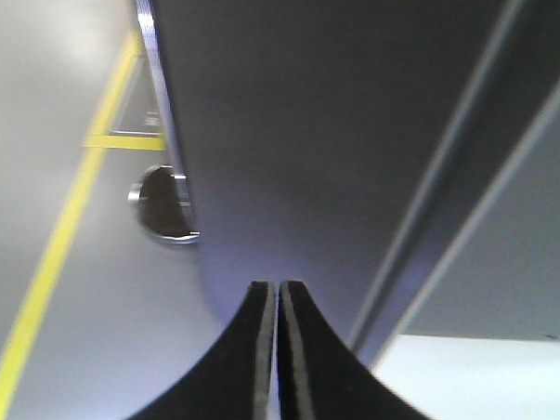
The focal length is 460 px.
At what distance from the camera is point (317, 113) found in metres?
0.399

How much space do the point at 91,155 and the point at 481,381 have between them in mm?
1306

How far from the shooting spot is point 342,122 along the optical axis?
38.0 centimetres

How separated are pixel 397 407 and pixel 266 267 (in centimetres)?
61.7

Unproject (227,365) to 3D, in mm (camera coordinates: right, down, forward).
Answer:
(-9, 26, 79)

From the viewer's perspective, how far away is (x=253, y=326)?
0.094 meters

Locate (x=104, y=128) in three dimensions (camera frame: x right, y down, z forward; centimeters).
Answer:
(-60.2, -28.0, 158.8)

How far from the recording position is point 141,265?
127.5cm

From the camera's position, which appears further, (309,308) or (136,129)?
(136,129)

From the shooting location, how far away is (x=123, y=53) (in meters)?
1.837

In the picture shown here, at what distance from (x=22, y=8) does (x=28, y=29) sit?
0.590ft

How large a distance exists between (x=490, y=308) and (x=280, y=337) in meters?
1.054

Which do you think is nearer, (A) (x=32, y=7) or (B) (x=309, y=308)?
(B) (x=309, y=308)

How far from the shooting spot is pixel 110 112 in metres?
1.633

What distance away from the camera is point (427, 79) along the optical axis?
0.927 ft

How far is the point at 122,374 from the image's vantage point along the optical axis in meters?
1.095

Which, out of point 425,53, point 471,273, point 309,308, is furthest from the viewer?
point 471,273

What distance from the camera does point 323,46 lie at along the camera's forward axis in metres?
0.343

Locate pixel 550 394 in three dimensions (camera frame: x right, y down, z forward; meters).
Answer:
(0.634, 0.433, 1.100)

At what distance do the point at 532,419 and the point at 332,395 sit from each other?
4.031 ft

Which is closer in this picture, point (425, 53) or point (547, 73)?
point (547, 73)

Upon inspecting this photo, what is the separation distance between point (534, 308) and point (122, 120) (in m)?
1.360

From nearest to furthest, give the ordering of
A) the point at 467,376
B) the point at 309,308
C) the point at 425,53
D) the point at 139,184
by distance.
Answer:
the point at 309,308 < the point at 425,53 < the point at 467,376 < the point at 139,184
